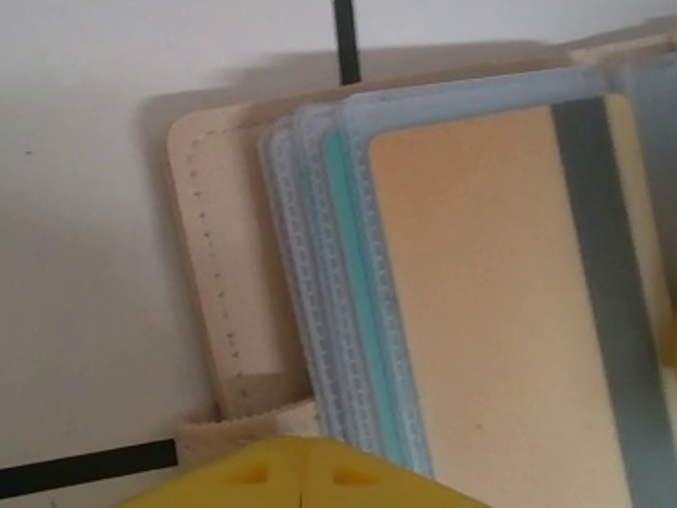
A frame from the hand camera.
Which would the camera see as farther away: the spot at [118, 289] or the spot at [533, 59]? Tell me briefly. The spot at [533, 59], it's more distant.
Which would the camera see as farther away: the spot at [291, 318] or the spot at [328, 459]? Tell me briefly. The spot at [291, 318], it's more distant.
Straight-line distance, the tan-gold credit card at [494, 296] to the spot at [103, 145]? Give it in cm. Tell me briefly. Around 6.2 cm, point to point.
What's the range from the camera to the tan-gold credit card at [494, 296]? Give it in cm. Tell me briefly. 11.1 cm from the camera.
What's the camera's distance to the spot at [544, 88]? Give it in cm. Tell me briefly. Looks like 11.6 cm.
